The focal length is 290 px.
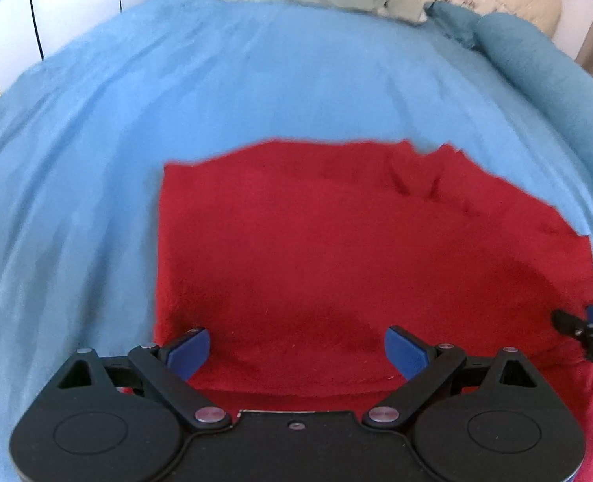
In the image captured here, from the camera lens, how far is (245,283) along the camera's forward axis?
0.158 meters

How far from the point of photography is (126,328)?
0.477ft

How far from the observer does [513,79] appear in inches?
21.31

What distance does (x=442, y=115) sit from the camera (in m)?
0.328

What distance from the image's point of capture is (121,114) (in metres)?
0.254

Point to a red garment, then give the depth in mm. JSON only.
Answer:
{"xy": [340, 246], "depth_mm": 174}

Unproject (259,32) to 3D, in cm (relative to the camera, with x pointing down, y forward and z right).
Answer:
(-37.4, 42.9, -6.8)

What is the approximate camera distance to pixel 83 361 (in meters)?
0.073

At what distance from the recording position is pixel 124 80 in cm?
29.8

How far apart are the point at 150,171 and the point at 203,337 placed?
0.154 m

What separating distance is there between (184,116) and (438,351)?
0.928 feet

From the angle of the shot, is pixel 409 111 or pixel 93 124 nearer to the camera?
pixel 93 124

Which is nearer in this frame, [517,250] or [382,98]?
[517,250]

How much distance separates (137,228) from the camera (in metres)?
0.183

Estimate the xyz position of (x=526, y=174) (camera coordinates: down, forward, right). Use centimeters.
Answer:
(-9.4, 28.9, 29.5)

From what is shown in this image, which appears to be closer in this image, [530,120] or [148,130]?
[148,130]

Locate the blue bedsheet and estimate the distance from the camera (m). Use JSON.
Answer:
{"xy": [183, 88], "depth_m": 0.289}

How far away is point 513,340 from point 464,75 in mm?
564

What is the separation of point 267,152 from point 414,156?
13.3 centimetres
